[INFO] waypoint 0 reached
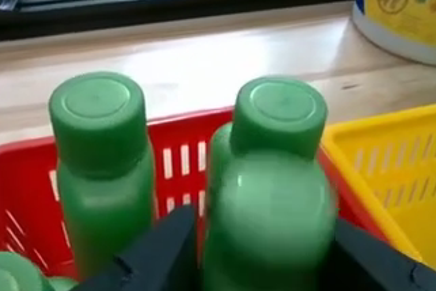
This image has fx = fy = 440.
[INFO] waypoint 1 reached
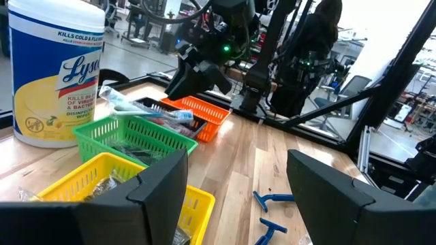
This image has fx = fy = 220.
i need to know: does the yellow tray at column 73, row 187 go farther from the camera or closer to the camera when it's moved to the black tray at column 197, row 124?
farther
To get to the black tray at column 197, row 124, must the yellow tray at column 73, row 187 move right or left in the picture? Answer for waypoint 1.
right
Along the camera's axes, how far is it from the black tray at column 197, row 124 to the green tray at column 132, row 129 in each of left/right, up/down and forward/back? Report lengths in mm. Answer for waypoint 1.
left 112 mm / down 9 mm / back 86 mm
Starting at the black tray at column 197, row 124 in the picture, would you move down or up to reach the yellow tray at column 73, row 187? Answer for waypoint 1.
down
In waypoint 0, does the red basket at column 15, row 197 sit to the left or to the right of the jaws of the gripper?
left
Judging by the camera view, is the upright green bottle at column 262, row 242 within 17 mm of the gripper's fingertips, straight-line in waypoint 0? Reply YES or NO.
NO
